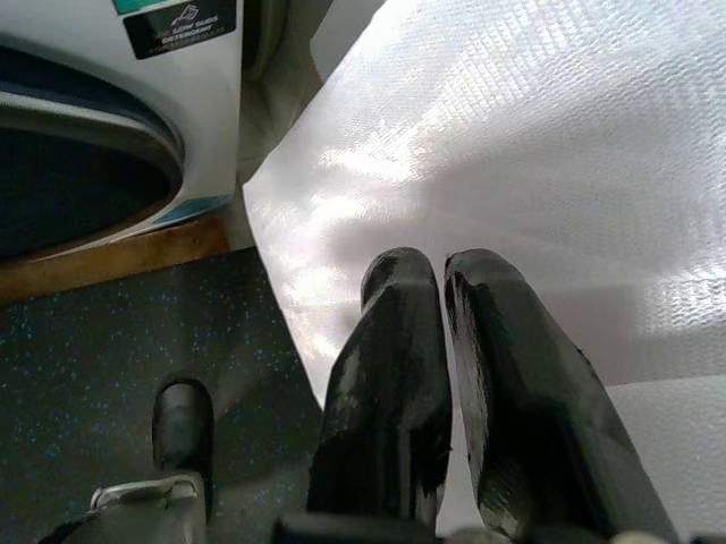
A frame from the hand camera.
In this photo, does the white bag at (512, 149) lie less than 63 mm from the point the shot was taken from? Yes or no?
no
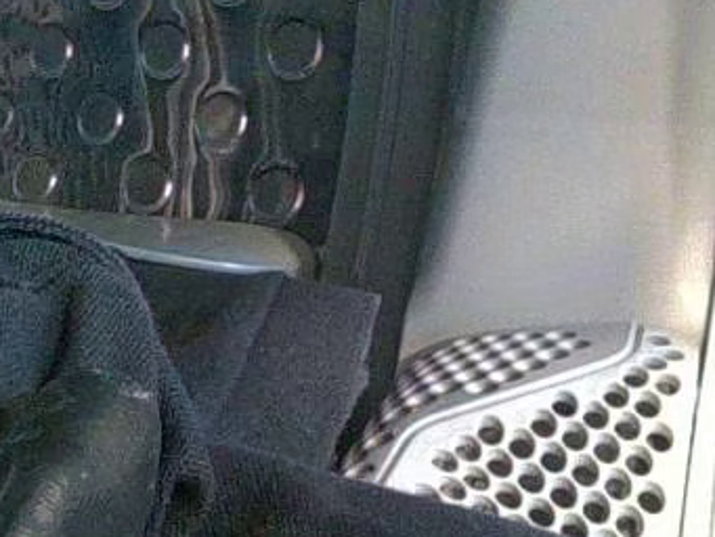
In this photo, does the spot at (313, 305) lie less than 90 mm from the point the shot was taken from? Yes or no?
no
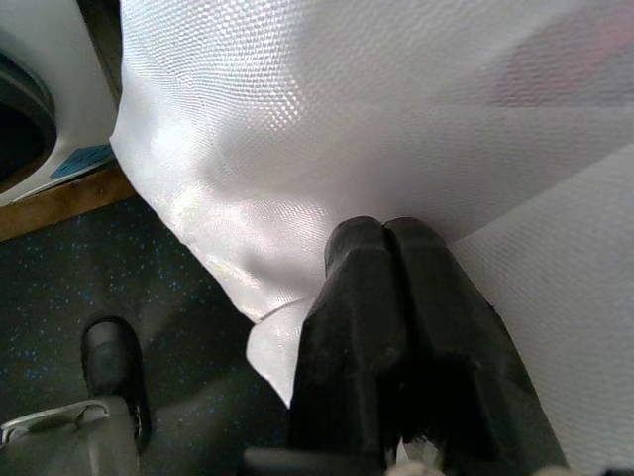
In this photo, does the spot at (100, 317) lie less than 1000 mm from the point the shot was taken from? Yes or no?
yes
